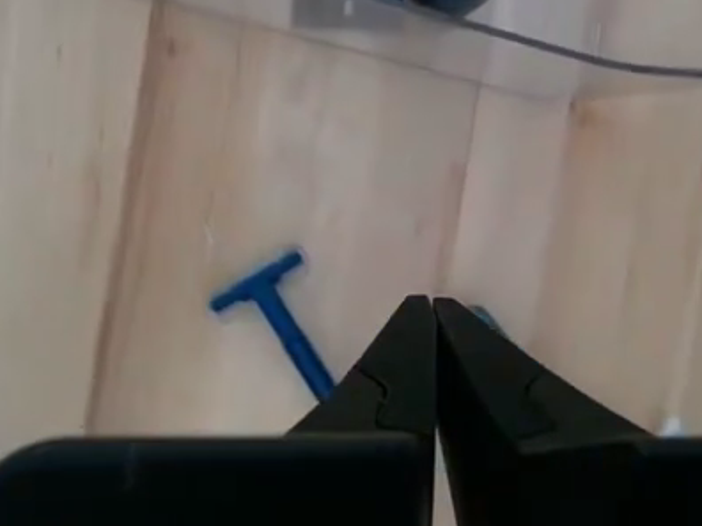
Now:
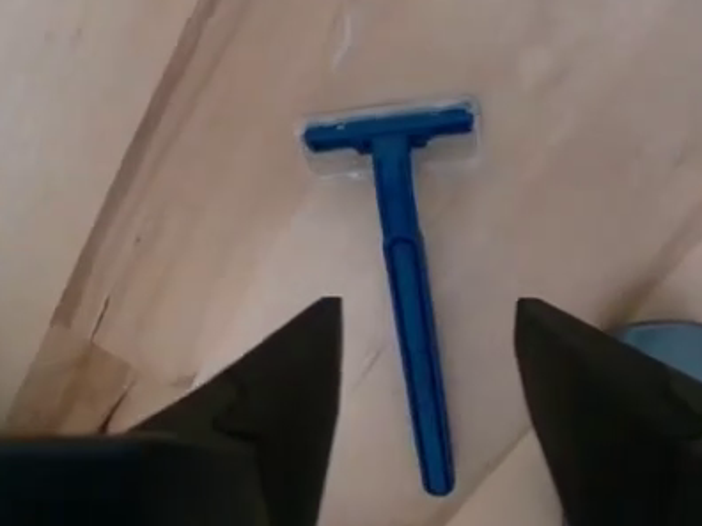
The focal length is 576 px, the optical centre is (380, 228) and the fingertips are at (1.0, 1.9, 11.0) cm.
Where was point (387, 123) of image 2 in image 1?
[256, 276]
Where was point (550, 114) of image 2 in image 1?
[340, 234]
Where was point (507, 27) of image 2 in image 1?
[298, 200]
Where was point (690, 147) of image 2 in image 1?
[420, 219]
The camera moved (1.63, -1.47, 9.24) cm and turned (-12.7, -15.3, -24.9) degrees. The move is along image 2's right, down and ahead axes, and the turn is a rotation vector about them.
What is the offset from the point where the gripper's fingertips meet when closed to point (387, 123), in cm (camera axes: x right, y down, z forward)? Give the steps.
In image 1: (256, 276)
Lens distortion: small
With the camera's turn undone = (256, 276) rotated by (12.7, 15.3, 24.9) degrees = (426, 128)
Disparity in x = 426 - 387 = 39 px
Pixels from centre = 426 - 380 = 46 px
Depth = (focal length * move right - pixels from centre * move ahead) / disparity = (576 * 1.63 - 46 * 9.24) / 39 = (938.88 - 425.04) / 39 = 513.84 / 39 = 13.2 cm
Right of the camera = (x - centre x) * depth / focal length = (387 - 380) * 13.2 / 576 = 0.2 cm
Down from the camera = (y - centre y) * depth / focal length = (123 - 228) * 13.2 / 576 = -2.4 cm
From the fingertips = (right, down, depth) - fingertips = (0.2, -2.4, 13.2) - (1.0, 1.9, 11.0) = (-0.8, -4.3, 2.2) cm
Between the fingers? no
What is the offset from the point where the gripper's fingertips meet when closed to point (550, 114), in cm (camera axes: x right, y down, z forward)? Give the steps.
In image 1: (340, 234)
Lens distortion: small
With the camera's turn undone = (340, 234) rotated by (12.7, 15.3, 24.9) degrees = (522, 123)
Disparity in x = 522 - 550 = -28 px
Pixels from centre = 522 - 380 = 142 px
Depth = (focal length * move right - pixels from centre * move ahead) / disparity = (576 * 1.63 - 142 * 9.24) / (-28) = (938.88 - 1312.08) / (-28) = -373.2 / (-28) = 13.3 cm
Right of the camera = (x - centre x) * depth / focal length = (550 - 380) * 13.3 / 576 = 3.9 cm
Down from the camera = (y - centre y) * depth / focal length = (114 - 228) * 13.3 / 576 = -2.6 cm
From the fingertips = (right, down, depth) - fingertips = (3.9, -2.6, 13.3) - (1.0, 1.9, 11.0) = (2.9, -4.5, 2.3) cm
Between the fingers? no
